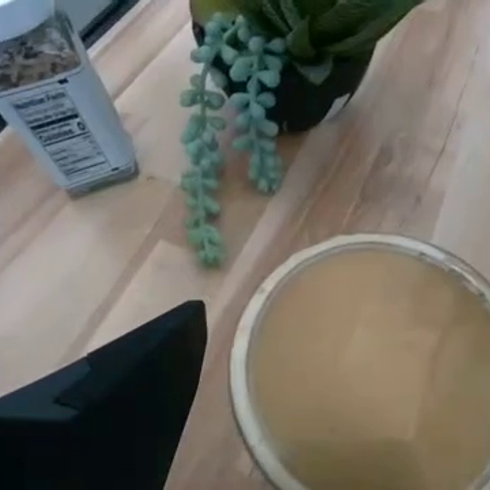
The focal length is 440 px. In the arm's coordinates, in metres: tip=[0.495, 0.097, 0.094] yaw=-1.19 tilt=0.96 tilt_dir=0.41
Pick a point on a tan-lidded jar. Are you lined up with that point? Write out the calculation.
Tan-lidded jar: at (379, 361)
Where the gripper would land, going straight down: (355, 323)
Error right in the image ≈ 0.003 m
Error up in the image ≈ -0.013 m
Image right, in the arm's axes = (cos(yaw), sin(yaw)) = (cos(-1.19), sin(-1.19)) = (0.372, -0.928)
Image up, in the arm's axes = (-sin(yaw), cos(yaw)) = (0.928, 0.372)
Move = error right × image right + error up × image up = 0.003 × (0.372, -0.928) + (-0.013) × (0.928, 0.372) = (-0.011, -0.008) m
Target = tip + move = (0.495, 0.097) + (-0.011, -0.008) = (0.484, 0.089) m
Distance to move = √((-0.011)² + (-0.008)²) = 0.014 m
Lined up (within 0.02 m)? 0.014 < 0.02, so yes
